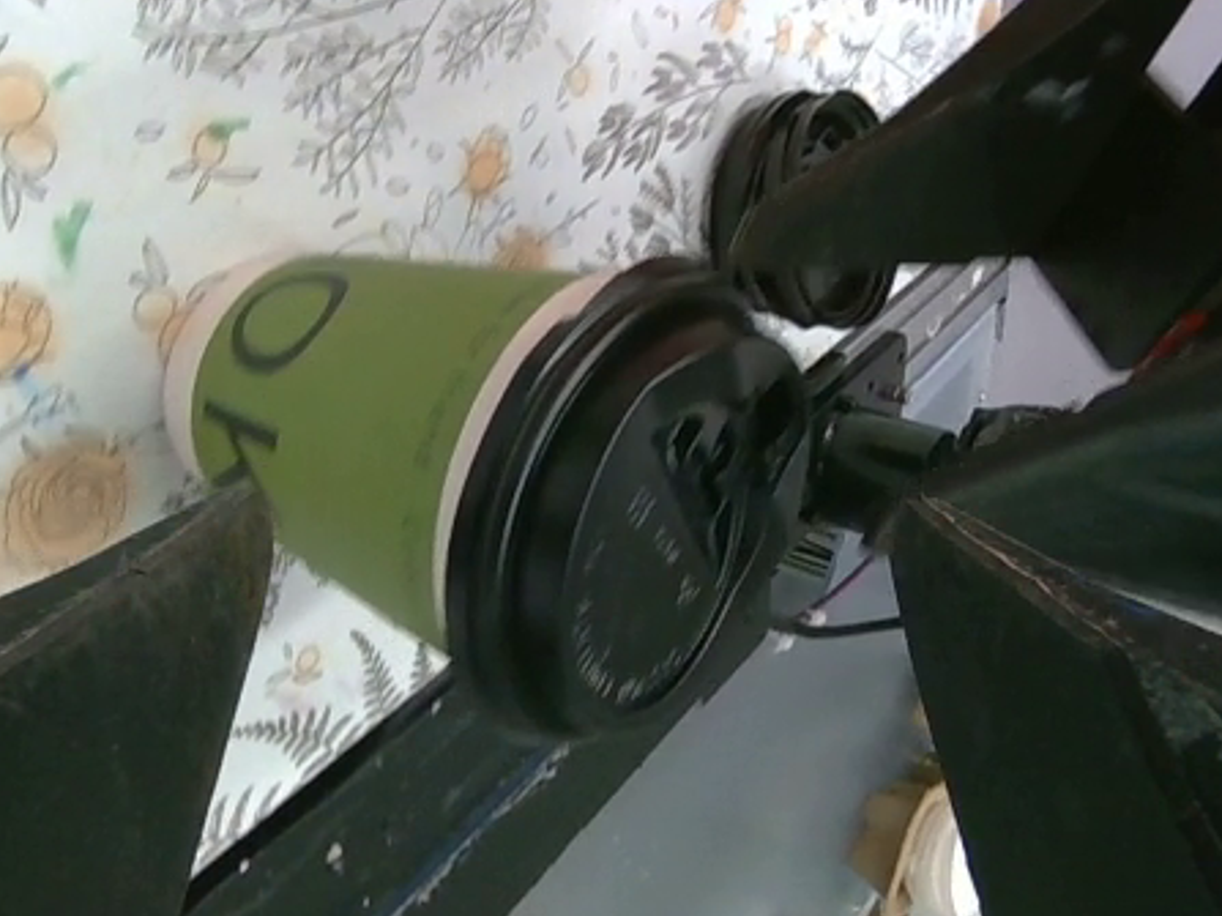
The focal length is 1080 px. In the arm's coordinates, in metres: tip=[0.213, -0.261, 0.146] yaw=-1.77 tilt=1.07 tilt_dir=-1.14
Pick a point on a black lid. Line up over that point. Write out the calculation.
Black lid: pixel (632, 482)
Going straight down, the gripper lands at: (68, 362)
Error right in the image ≈ 0.028 m
Error up in the image ≈ -0.007 m
Image right, in the arm's axes = (cos(yaw), sin(yaw)) = (cos(-1.77), sin(-1.77)) = (-0.198, -0.980)
Image up, in the arm's axes = (-sin(yaw), cos(yaw)) = (0.980, -0.198)
Move = error right * image right + error up * image up = 0.028 * (-0.198, -0.980) + (-0.007) * (0.980, -0.198) = (-0.012, -0.026) m
Target = tip + move = (0.213, -0.261) + (-0.012, -0.026) = (0.201, -0.287) m
Distance to move = sqrt((-0.012)^2 + (-0.026)^2) = 0.029 m
Lined up already (within 0.02 m)? 0.029 >= 0.02, so no
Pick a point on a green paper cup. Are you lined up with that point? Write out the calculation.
Green paper cup: pixel (477, 441)
Going straight down, the gripper lands at: (68, 362)
Error right in the image ≈ 0.011 m
Error up in the image ≈ 0.002 m
Image right, in the arm's axes = (cos(yaw), sin(yaw)) = (cos(-1.77), sin(-1.77)) = (-0.198, -0.980)
Image up, in the arm's axes = (-sin(yaw), cos(yaw)) = (0.980, -0.198)
Move = error right * image right + error up * image up = 0.011 * (-0.198, -0.980) + 0.002 * (0.980, -0.198) = (0.000, -0.011) m
Target = tip + move = (0.213, -0.261) + (0.000, -0.011) = (0.213, -0.272) m
Distance to move = sqrt(0.000^2 + (-0.011)^2) = 0.011 m
Lined up (within 0.02 m)? 0.011 < 0.02, so yes
